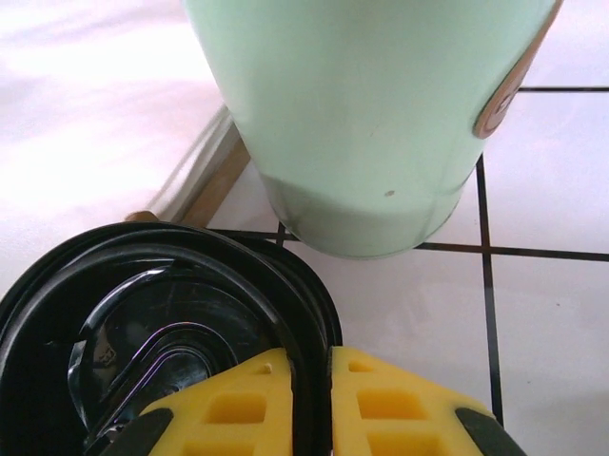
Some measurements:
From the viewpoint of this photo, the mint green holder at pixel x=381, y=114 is 10.0 cm away.
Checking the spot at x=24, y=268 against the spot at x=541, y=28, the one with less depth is the spot at x=541, y=28.
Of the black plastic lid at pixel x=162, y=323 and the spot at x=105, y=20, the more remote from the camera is the spot at x=105, y=20.
